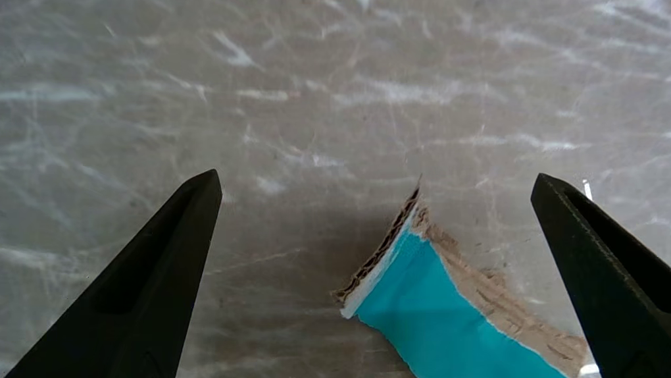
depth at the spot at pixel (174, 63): 17.6 cm.
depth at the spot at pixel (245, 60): 17.9 cm.
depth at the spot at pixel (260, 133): 16.9 cm.
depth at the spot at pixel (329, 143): 17.0 cm.
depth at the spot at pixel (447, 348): 14.2 cm.
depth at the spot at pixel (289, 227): 15.7 cm.
